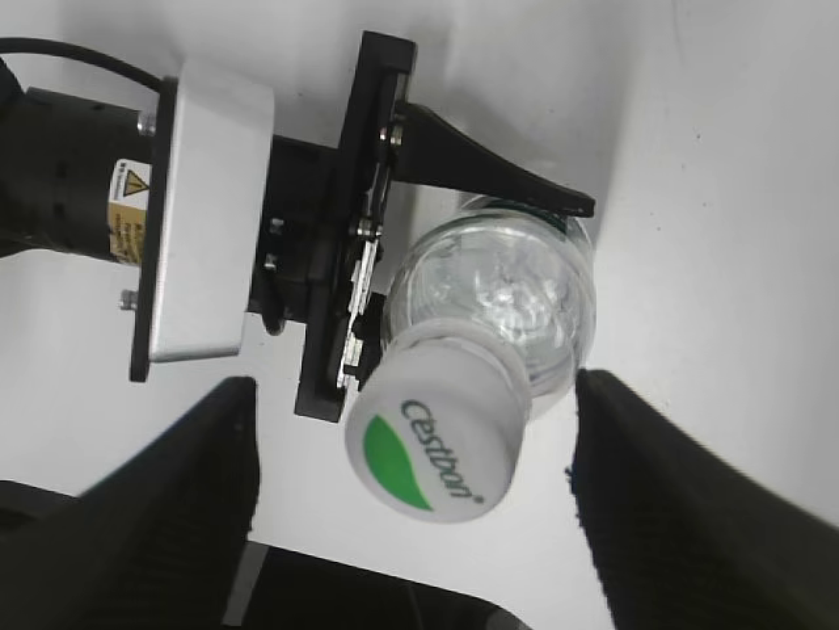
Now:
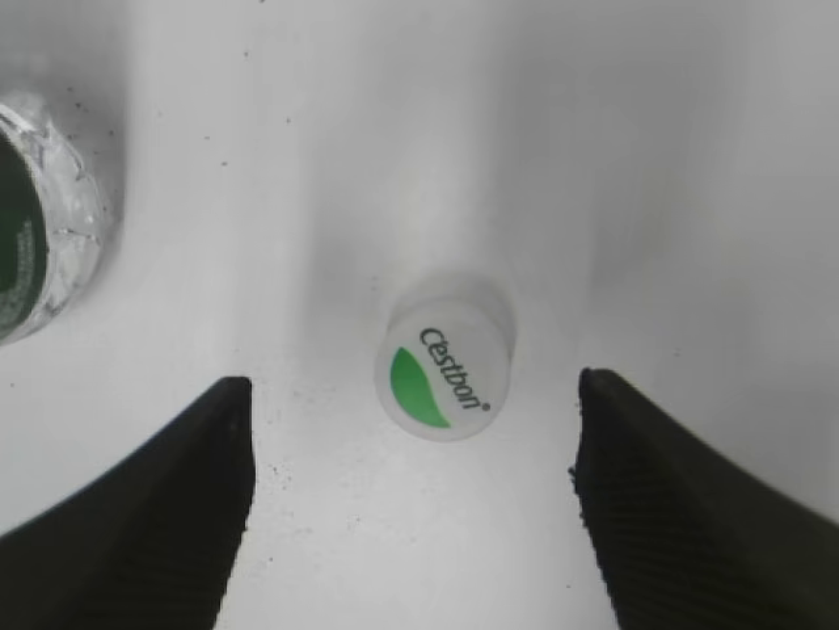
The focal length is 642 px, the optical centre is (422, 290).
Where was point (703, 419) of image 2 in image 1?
out of view
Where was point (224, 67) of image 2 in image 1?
[660, 206]
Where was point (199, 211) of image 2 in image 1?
[631, 285]
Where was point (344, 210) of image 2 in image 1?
[725, 288]
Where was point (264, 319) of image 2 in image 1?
[663, 346]
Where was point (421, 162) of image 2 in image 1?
[781, 264]
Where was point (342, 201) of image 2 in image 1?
[725, 283]
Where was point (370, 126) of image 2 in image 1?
[750, 242]
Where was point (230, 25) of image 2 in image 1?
[667, 183]
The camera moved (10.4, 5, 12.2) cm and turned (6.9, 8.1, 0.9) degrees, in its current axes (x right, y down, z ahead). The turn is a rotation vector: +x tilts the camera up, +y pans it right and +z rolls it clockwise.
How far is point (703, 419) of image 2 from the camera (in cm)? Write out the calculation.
Same point in image 1: out of view, so can't triangulate
Depth ≈ 15.2 cm
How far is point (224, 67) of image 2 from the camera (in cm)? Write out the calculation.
Same point in image 1: (660, 206)
Lens distortion: small
With the camera's turn undone = (660, 206) rotated by (-6.9, -8.1, -0.9) degrees = (559, 283)
Shift in x = 559 - 224 = 335 px
Pixels from centre = 559 - 422 = 137 px
Depth = (focal length × move right - pixels from centre × move ahead) / shift = (642 × 10.4 - 137 × 12.2) / 335 = (6676.8 - 1671.4) / 335 = 5005.4 / 335 = 14.9 cm
